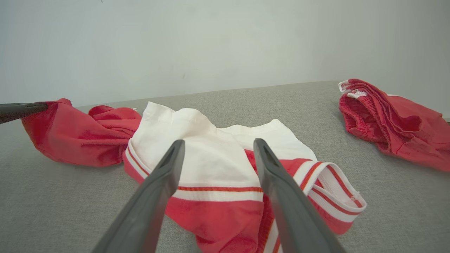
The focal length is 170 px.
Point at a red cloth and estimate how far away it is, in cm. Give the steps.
Position in the image: (78, 138)
Edges: (74, 164), (82, 112)
Apparent size = √((82 - 74)² + (164 - 112)²) = 53 px
Physical size ≈ 7.2 cm
Depth = focal length · physical size / apparent size = 170 · 7.2 / 53 = 23.1 cm
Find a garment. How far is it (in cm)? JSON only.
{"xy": [218, 204], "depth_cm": 14.9}
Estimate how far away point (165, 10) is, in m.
0.495
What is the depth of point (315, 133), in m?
0.256
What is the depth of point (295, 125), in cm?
27.3
